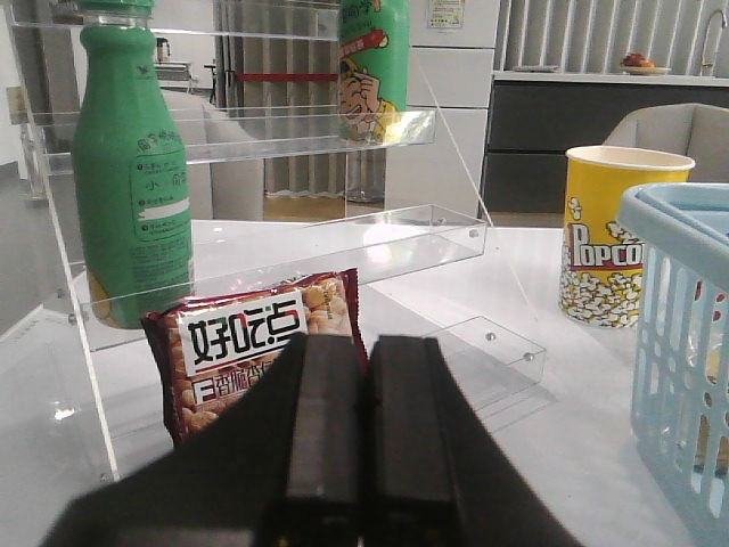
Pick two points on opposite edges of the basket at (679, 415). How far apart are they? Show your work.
True size ≈ 21.0 cm
Edge pixels: (673, 184), (673, 501)
Size in the image = 501 - 184 = 317 px
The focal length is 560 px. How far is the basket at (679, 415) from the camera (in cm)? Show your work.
Distance from the camera = focal length * true size / size in the image = 560 * 21.0 / 317 = 37.1 cm
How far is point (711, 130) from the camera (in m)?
1.524
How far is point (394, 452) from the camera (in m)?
0.077
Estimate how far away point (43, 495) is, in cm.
35.4
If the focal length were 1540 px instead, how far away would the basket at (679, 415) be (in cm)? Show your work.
Distance from the camera = focal length * true size / size in the image = 1540 * 21.0 / 317 = 102.0 cm
